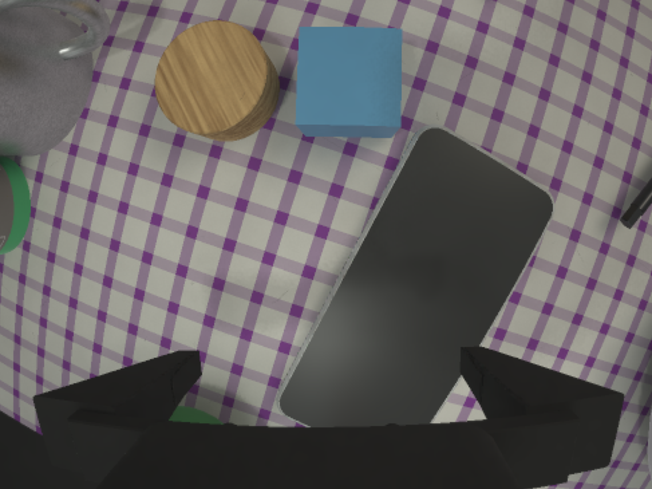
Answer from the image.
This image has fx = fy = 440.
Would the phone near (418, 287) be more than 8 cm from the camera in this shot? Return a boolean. true
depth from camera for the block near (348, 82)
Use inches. 6.2 in
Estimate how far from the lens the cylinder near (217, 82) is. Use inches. 6.5 in
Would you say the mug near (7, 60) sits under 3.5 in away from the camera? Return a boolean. false
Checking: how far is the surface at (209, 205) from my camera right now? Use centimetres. 20.6 cm
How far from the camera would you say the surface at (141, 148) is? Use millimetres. 204 mm
